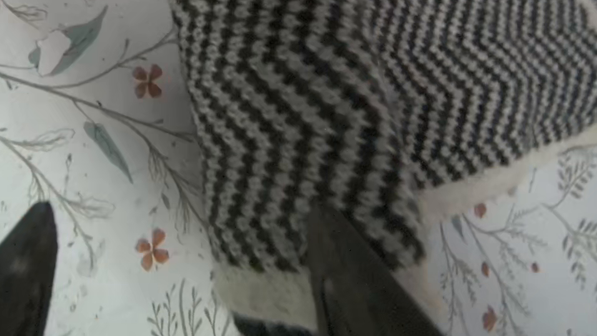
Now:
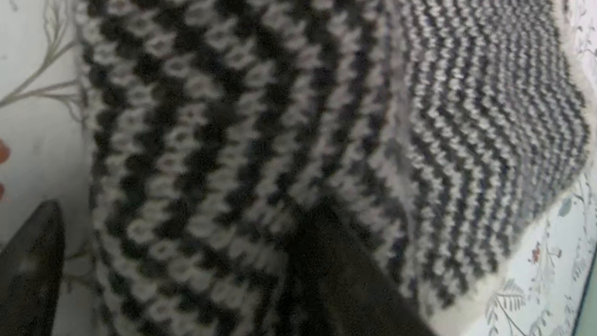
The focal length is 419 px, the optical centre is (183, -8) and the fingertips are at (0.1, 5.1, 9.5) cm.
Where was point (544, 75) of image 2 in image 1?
[554, 21]
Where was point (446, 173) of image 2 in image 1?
[448, 90]
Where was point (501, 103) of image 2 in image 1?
[500, 42]
